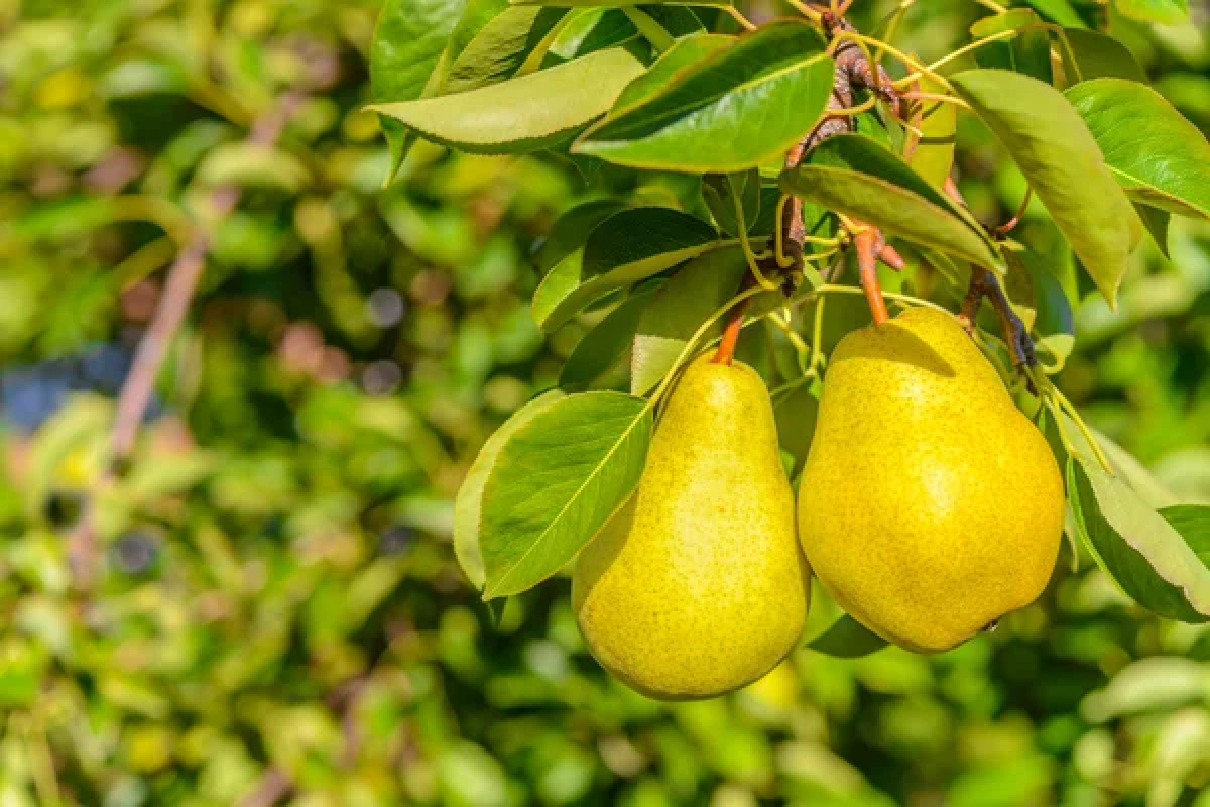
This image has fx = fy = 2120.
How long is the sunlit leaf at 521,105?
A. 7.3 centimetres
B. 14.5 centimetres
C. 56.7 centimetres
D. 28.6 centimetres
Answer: A.
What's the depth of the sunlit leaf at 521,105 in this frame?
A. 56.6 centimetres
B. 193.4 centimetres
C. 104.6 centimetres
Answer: A.
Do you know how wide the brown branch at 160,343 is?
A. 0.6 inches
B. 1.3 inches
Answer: A.
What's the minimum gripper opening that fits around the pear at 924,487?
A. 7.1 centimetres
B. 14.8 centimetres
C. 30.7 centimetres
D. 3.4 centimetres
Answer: A.
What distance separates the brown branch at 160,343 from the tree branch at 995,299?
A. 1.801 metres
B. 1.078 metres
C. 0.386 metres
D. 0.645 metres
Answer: D.
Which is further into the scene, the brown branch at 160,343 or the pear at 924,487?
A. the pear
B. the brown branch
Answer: B.
